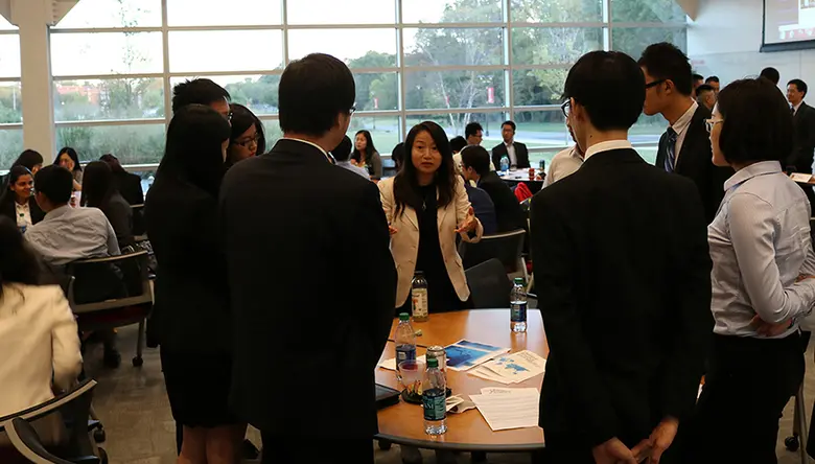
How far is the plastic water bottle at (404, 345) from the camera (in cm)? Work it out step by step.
Opposite edges: (404, 312), (406, 376)
True span ≈ 22.8 cm
Apparent span = √((406 - 404)² + (376 - 312)²) = 64 px
Focal length ≈ 770 px
Distance = focal length · true span / apparent span = 770 · 22.8 / 64 = 274.3 cm
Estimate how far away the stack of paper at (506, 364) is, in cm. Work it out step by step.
Opposite edges: (470, 374), (545, 359)
True span ≈ 25.6 cm
Apparent span = √((545 - 470)² + (374 - 359)²) = 76 px
Distance = focal length · true span / apparent span = 770 · 25.6 / 76 = 259.4 cm
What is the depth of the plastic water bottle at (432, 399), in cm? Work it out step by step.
Opposite edges: (433, 356), (434, 435)
True span ≈ 21.2 cm
Apparent span = √((434 - 433)² + (435 - 356)²) = 79 px
Distance = focal length · true span / apparent span = 770 · 21.2 / 79 = 206.6 cm
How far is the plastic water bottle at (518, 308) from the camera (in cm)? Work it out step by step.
Opposite edges: (518, 277), (518, 332)
True span ≈ 21.9 cm
Apparent span = 332 - 277 = 55 px
Distance = focal length · true span / apparent span = 770 · 21.9 / 55 = 306.6 cm
